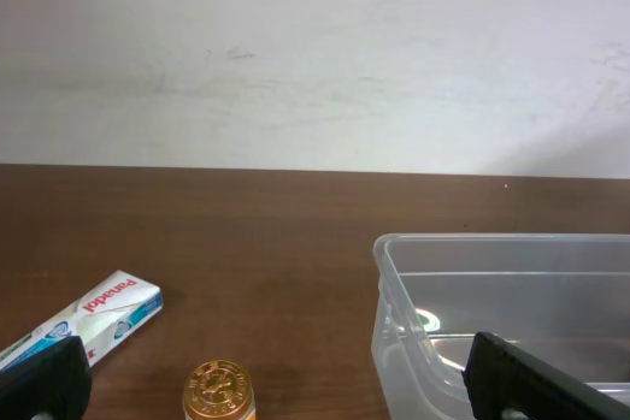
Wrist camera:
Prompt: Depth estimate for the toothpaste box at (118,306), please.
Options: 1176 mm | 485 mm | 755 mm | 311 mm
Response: 311 mm

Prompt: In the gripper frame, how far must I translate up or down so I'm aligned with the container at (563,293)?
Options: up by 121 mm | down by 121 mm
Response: down by 121 mm

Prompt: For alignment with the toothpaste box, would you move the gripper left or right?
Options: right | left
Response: left

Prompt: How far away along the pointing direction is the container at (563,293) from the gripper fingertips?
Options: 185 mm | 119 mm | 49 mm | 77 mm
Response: 185 mm

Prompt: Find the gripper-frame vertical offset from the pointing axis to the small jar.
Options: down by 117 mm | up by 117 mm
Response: down by 117 mm

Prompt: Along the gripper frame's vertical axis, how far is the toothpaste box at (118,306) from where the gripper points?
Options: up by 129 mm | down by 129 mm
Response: down by 129 mm

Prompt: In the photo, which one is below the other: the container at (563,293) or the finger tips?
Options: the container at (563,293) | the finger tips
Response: the finger tips

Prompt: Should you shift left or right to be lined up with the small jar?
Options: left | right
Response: left

